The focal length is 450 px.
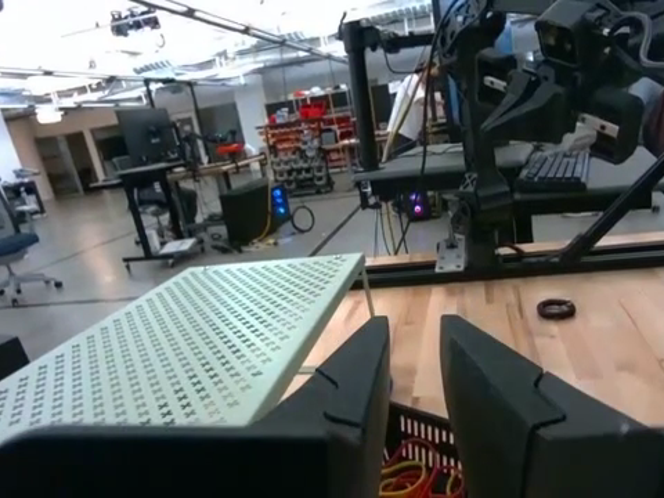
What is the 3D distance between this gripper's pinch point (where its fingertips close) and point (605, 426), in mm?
56

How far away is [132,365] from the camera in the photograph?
34.5 cm

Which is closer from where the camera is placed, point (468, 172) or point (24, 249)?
point (468, 172)

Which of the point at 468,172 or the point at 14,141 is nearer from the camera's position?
the point at 468,172

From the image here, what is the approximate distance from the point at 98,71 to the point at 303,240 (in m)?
3.127

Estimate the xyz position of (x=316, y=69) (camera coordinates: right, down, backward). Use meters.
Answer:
(-0.174, -2.101, -5.297)

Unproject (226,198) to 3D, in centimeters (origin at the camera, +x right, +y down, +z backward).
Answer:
(-101.4, -49.0, -446.9)

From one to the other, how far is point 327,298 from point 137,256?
4.755 m

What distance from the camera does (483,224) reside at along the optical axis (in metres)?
0.741

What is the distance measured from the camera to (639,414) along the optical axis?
384 millimetres

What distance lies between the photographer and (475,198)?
0.702m

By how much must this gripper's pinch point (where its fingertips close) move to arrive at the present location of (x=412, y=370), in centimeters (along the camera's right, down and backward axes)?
(7.9, 12.7, -42.9)

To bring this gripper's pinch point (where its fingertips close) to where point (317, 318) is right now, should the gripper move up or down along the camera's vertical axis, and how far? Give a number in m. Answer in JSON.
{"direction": "down", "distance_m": 0.036}

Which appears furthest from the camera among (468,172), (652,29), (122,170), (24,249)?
(24,249)

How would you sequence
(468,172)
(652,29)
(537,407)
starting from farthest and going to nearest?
(468,172)
(652,29)
(537,407)

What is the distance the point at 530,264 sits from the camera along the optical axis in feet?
2.394

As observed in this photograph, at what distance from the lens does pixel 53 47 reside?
5154 mm

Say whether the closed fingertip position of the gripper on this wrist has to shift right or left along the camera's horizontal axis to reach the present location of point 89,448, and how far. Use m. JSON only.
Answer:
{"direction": "left", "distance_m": 0.039}

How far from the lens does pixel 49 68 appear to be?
5.222 meters

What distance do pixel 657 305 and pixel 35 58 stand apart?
626.8cm

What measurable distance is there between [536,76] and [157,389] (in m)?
0.430

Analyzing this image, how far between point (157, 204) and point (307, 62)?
7.591ft

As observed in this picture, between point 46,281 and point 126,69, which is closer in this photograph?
point 46,281

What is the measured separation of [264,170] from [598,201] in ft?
15.241

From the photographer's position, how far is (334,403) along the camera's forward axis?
63mm

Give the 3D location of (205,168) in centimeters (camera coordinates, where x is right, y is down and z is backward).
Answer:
(-128.7, -83.2, -475.2)

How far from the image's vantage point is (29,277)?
180.01 inches
